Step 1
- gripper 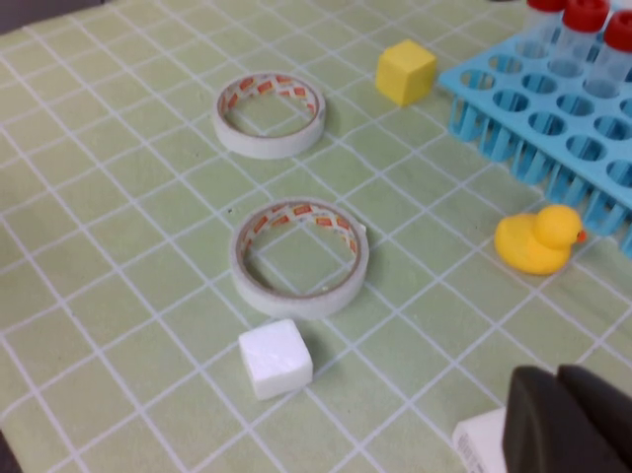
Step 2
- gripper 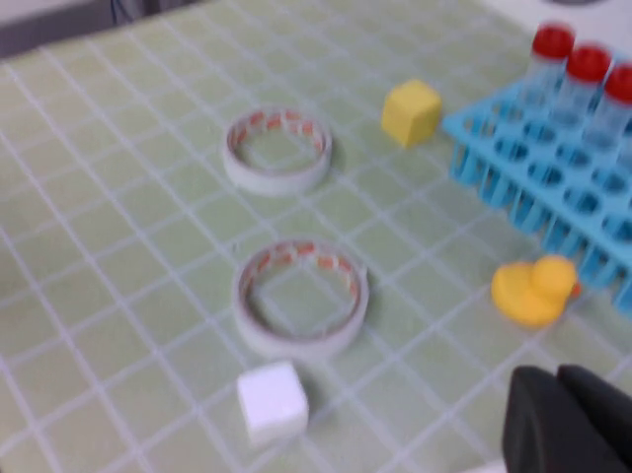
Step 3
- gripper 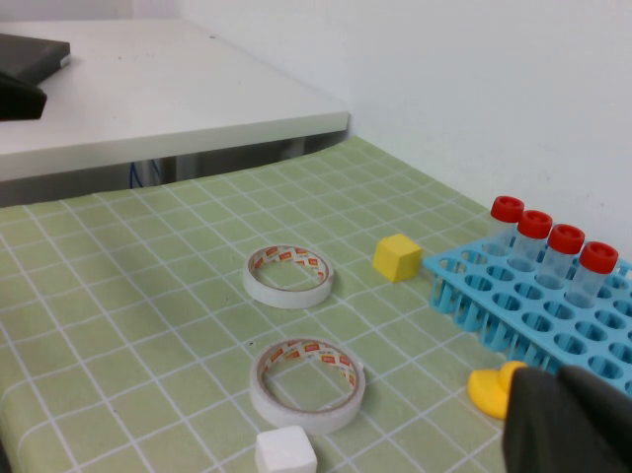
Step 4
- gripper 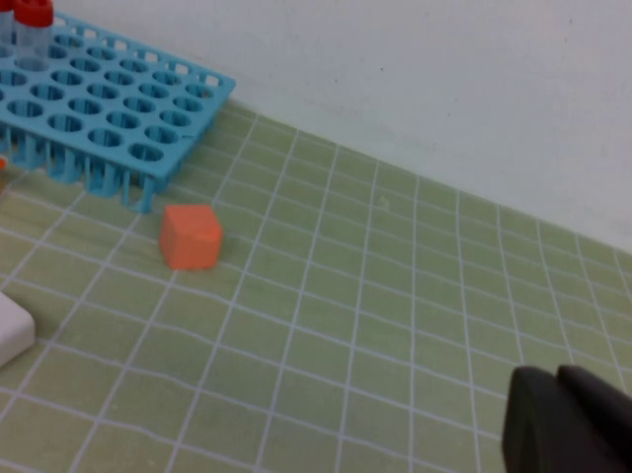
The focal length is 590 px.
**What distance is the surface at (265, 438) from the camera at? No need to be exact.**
About 38 cm.

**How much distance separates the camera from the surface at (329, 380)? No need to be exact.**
About 43 cm.

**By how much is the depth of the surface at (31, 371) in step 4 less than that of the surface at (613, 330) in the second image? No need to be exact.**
7 cm.

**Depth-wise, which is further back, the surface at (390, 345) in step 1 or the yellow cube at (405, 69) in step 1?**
The yellow cube at (405, 69) in step 1.

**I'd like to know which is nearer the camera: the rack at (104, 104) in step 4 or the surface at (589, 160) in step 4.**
The rack at (104, 104) in step 4.

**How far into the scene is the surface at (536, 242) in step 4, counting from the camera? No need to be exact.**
About 67 cm.

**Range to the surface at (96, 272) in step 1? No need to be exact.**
About 42 cm.

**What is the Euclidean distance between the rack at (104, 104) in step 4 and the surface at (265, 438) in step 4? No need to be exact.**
About 33 cm.

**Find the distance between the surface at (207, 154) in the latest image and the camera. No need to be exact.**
About 60 cm.

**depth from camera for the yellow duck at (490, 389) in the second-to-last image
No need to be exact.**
About 50 cm.

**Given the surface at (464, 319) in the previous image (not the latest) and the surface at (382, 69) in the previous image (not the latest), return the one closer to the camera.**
The surface at (464, 319) in the previous image (not the latest).

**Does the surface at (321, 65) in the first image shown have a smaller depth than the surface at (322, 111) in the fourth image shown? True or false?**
True.

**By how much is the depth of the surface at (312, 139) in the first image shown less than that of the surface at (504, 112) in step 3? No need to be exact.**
24 cm.

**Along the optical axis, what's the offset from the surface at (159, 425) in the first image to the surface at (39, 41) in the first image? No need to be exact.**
About 25 cm.

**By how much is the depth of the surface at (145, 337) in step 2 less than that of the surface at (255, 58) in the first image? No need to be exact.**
17 cm.

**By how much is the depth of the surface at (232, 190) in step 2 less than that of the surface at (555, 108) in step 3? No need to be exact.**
17 cm.

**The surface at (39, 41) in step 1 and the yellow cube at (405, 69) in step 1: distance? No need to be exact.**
About 37 cm.

